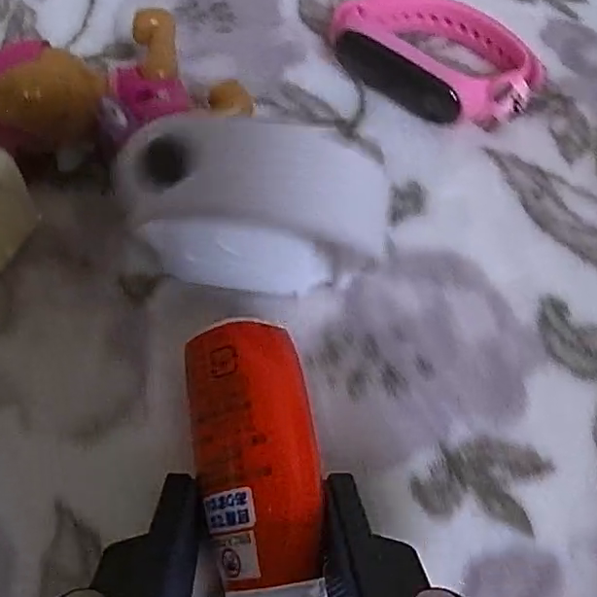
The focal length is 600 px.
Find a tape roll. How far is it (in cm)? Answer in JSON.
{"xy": [238, 201], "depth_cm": 11.0}
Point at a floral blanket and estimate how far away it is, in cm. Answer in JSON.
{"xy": [497, 381], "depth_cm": 13.5}
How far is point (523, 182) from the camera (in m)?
0.158
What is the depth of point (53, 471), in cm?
13.0
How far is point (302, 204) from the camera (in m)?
0.112
